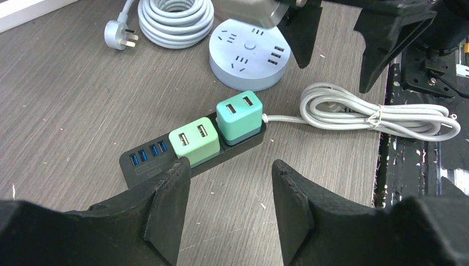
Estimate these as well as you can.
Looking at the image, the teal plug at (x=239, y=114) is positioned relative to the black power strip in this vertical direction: up.
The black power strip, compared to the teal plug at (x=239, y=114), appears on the left side in the image.
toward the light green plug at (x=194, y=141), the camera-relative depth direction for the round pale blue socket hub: closer
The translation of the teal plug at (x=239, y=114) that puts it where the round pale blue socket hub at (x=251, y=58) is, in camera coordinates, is 2 cm right, 8 cm up and 9 cm forward.
